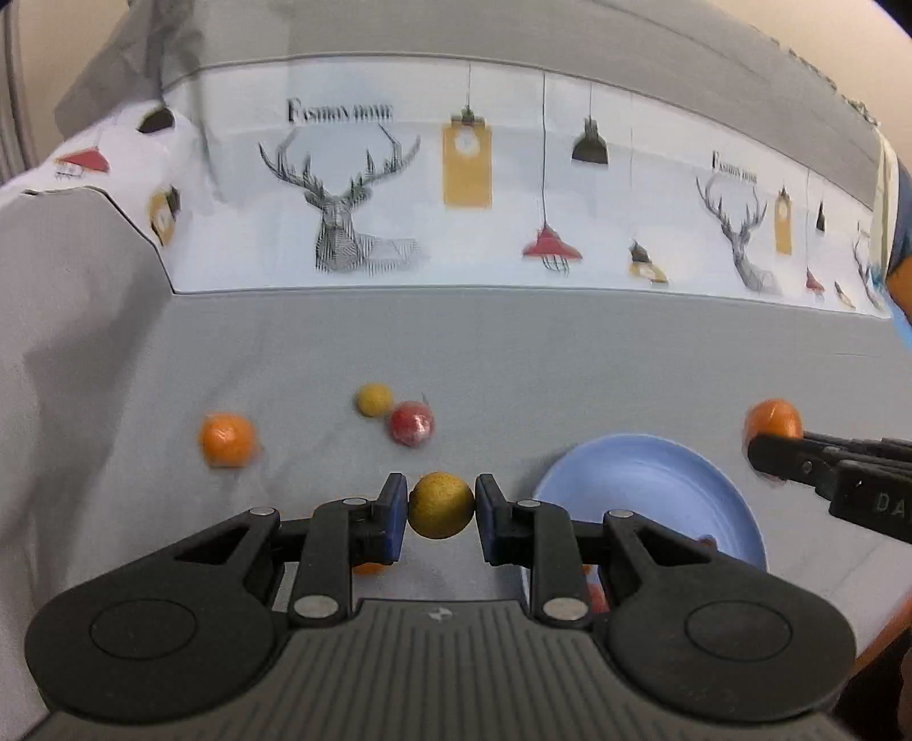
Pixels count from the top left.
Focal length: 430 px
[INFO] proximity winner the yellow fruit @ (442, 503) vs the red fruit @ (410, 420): yellow fruit
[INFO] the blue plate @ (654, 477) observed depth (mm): 295
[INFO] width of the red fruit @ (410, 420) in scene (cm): 3.2
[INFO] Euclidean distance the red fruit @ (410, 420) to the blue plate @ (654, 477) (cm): 19.3
